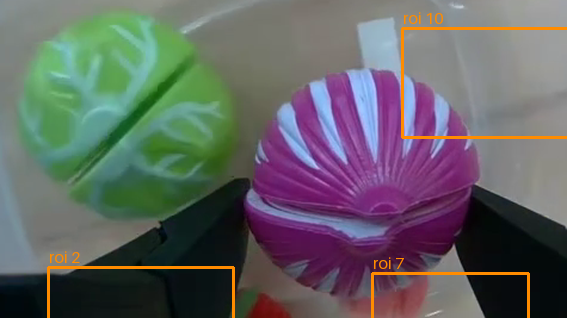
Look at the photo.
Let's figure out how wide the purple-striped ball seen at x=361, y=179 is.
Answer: 0.048 metres or so.
